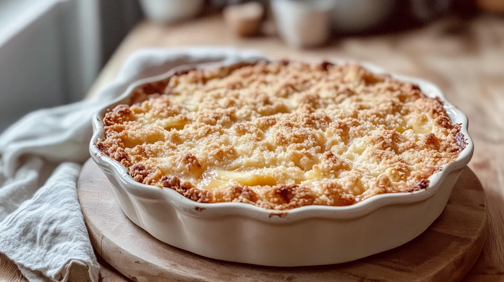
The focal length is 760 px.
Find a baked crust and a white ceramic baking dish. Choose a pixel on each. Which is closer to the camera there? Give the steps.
Baked crust: pixel (280, 134), depth ≈ 57.1 cm
White ceramic baking dish: pixel (286, 226), depth ≈ 48.4 cm
Compare the depths: 48.4 < 57.1
Closer: white ceramic baking dish
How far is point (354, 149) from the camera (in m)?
0.560
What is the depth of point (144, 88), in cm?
66.1
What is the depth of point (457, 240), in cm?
52.9
